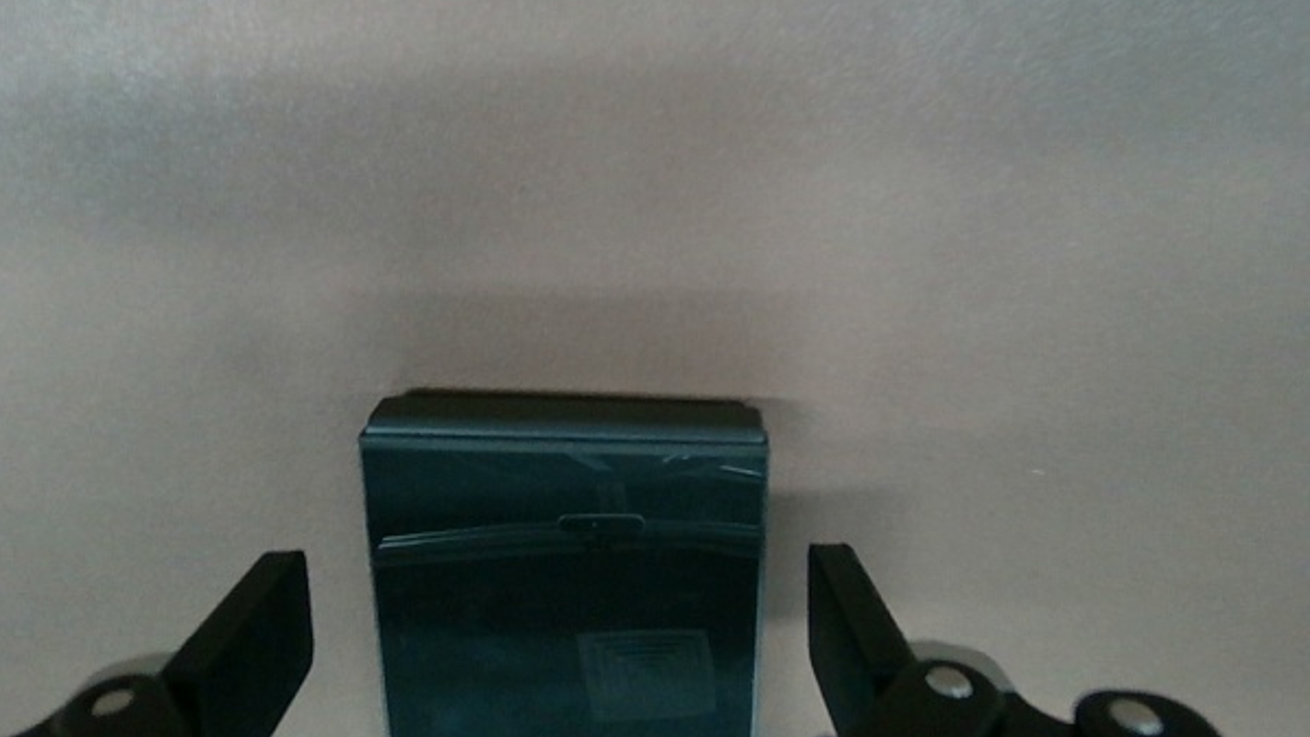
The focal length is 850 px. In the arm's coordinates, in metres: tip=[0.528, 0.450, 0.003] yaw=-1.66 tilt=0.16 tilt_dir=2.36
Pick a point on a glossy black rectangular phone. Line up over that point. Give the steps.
Glossy black rectangular phone: pixel (565, 591)
Where the gripper would land: (559, 563)
Offset right in the picture ≈ 0.005 m
Offset up in the picture ≈ 0.005 m (as if seen from straight overhead; perspective puts the point's pixel below the landing spot)
Picture right, in the arm's axes = (cos(yaw), sin(yaw)) = (cos(-1.66), sin(-1.66)) = (-0.089, -0.996)
Picture up, in the arm's axes = (-sin(yaw), cos(yaw)) = (0.996, -0.089)
Move = offset right · picture right + offset up · picture up = 0.005 · (-0.089, -0.996) + 0.005 · (0.996, -0.089) = (0.005, -0.005) m
Target = tip + move = (0.528, 0.450) + (0.005, -0.005) = (0.533, 0.445) m
Distance to move = √(0.005² + (-0.005)²) = 0.007 m
Lined up before moving (within 0.02 m)? 0.007 < 0.02, so yes
